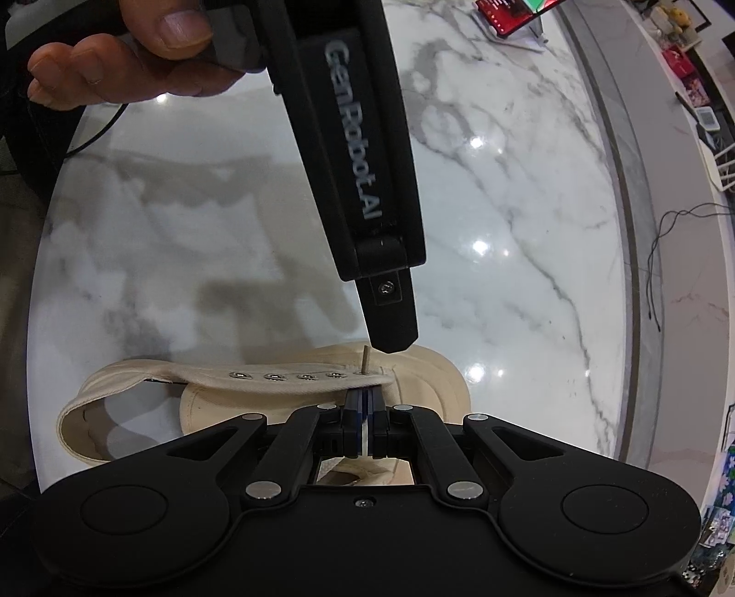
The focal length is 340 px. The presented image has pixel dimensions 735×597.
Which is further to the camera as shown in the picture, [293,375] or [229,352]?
[229,352]

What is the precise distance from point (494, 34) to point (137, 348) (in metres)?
0.48

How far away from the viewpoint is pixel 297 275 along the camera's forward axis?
229 millimetres

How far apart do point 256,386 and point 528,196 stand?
0.927 ft

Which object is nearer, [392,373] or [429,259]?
[392,373]

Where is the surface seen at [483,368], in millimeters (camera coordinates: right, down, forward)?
(93, 46, 256)

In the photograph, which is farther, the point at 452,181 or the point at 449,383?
the point at 452,181

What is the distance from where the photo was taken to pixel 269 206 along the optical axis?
8.97 inches

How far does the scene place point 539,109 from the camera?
0.30 metres

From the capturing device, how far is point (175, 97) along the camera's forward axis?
215mm

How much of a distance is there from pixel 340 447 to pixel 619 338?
35.4 cm

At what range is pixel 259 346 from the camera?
219mm

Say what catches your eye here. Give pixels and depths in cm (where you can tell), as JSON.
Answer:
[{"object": "shoe", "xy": [437, 372], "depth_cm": 18.7}, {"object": "long counter", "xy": [679, 229]}]

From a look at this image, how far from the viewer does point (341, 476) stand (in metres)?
0.15

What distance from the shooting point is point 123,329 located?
0.20 metres

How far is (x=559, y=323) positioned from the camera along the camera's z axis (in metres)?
0.28

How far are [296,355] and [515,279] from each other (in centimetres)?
18.6

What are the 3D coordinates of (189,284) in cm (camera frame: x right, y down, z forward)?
(-11.8, -1.7, 21.1)
